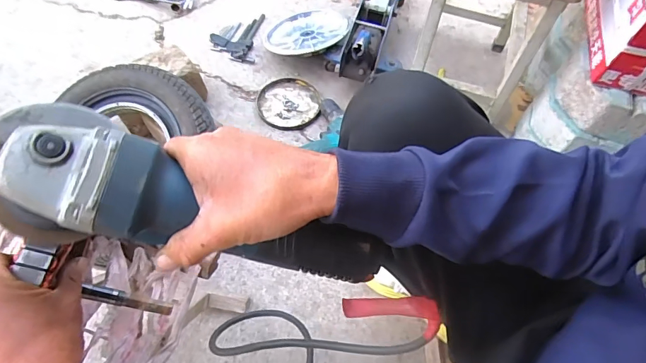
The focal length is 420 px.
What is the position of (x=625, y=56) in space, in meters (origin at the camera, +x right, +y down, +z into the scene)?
(0.481, -0.199, 0.669)

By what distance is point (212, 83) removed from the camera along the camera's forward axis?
0.989 m

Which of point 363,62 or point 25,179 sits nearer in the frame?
point 25,179

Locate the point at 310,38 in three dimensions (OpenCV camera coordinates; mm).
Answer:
(-30, -343, 1007)

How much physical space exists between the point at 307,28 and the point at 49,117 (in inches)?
32.40

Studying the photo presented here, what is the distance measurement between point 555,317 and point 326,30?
2.746ft

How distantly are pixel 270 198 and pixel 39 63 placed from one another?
104.1cm

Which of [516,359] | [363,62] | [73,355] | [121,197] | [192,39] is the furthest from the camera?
[192,39]

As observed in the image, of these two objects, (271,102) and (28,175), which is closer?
(28,175)

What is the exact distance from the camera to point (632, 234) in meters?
0.276

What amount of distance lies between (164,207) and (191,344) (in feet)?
1.673

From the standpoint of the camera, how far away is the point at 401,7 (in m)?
1.135

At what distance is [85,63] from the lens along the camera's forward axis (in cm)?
100.2

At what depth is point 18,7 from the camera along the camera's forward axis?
1.106 metres

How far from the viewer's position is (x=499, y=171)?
0.300 meters

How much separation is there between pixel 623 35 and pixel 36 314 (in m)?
0.837

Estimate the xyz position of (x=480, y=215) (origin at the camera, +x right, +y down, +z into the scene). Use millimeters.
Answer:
(107, 23, 285)

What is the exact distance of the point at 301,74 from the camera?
101.0cm

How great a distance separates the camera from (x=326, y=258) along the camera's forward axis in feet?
1.073

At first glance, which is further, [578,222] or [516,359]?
[516,359]

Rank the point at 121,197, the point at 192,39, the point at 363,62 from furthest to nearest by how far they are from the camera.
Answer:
the point at 192,39 → the point at 363,62 → the point at 121,197

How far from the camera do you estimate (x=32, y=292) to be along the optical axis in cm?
29.1

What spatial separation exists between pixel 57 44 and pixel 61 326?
3.265ft
